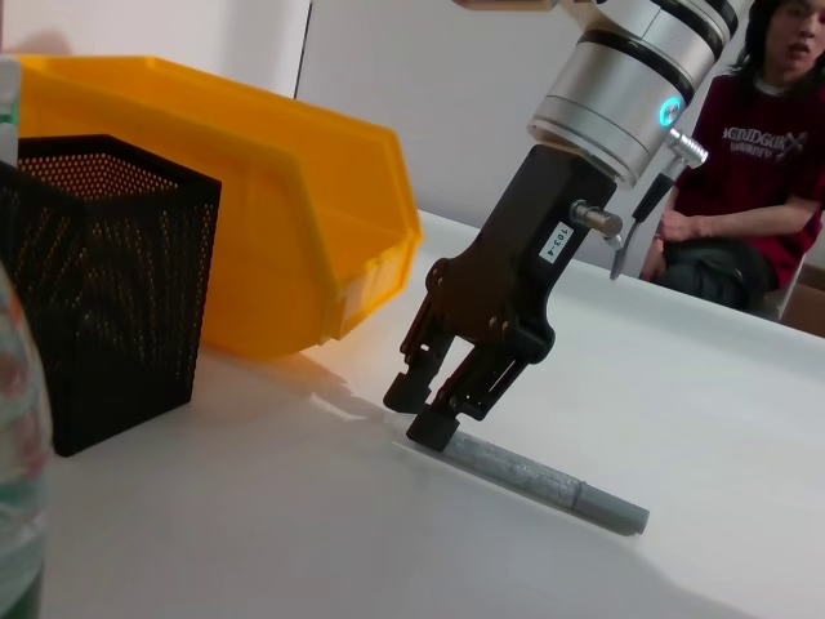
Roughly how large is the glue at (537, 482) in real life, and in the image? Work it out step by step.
Real size ≈ 9.6 cm
Edge pixels: (448, 445), (644, 526)
Apparent size = √((644 - 448)² + (526 - 445)²) = 212 px
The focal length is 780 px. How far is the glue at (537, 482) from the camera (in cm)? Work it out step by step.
Depth = focal length × real size / apparent size = 780 × 9.6 / 212 = 35.3 cm
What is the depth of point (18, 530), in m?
0.14
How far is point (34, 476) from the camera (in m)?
0.14
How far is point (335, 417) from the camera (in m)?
0.39
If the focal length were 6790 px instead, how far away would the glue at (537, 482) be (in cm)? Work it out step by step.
Depth = focal length × real size / apparent size = 6790 × 9.6 / 212 = 307.5 cm
